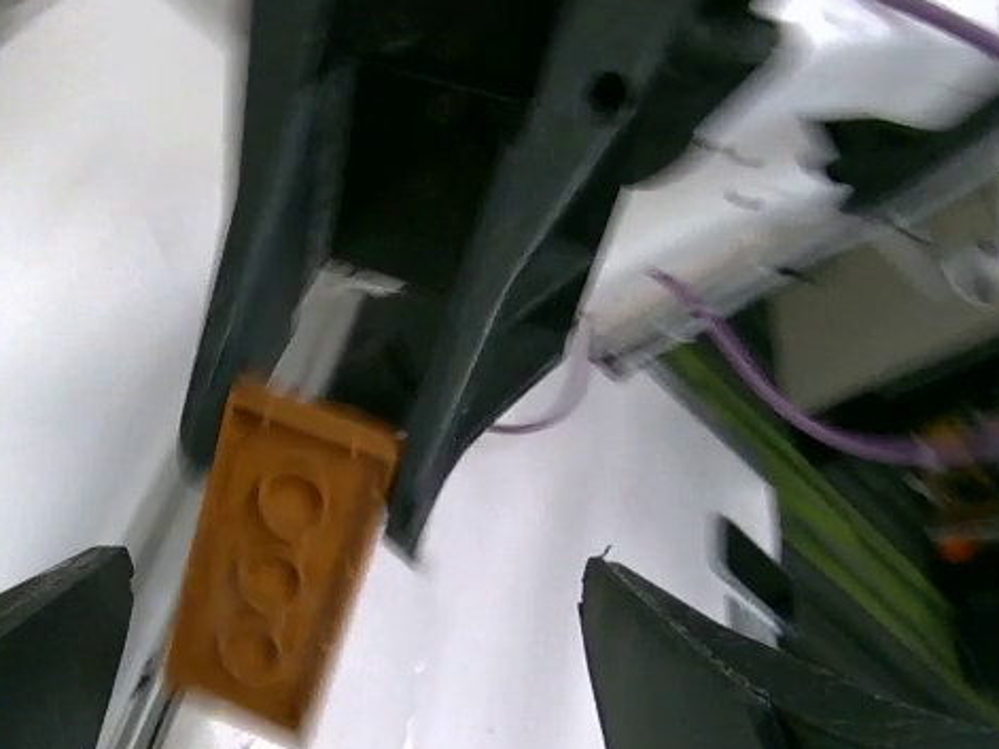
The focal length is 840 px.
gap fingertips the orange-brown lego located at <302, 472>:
2.0 cm
